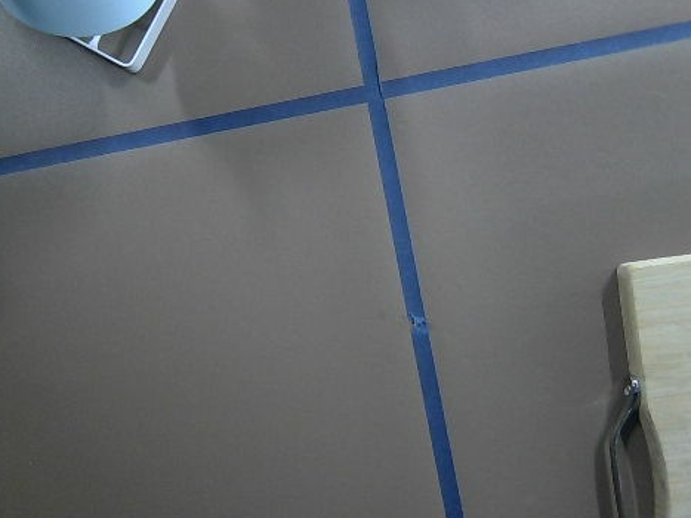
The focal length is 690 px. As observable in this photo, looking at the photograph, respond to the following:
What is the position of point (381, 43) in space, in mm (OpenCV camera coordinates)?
(20, -121, 388)

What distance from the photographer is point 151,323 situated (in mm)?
389

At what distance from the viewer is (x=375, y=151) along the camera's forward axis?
38.9cm

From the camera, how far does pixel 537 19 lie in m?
0.388

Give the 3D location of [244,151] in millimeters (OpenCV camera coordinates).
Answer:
(-57, -61, 388)

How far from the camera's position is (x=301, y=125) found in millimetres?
388

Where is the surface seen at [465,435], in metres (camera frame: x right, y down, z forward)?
(0.067, 0.100, 0.391)

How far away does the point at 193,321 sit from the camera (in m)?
0.389

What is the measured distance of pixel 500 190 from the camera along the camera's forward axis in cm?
38.9

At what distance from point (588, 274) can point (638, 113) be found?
94 millimetres

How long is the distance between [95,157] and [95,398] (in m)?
0.138

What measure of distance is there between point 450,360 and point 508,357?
3.2cm

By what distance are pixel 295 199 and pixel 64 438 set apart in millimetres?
192

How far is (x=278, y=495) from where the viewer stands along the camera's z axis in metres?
0.391

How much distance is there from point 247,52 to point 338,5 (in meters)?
0.057

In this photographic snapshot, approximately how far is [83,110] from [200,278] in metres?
0.117

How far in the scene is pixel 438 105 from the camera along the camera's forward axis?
0.389 meters

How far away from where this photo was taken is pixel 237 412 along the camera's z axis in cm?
39.0
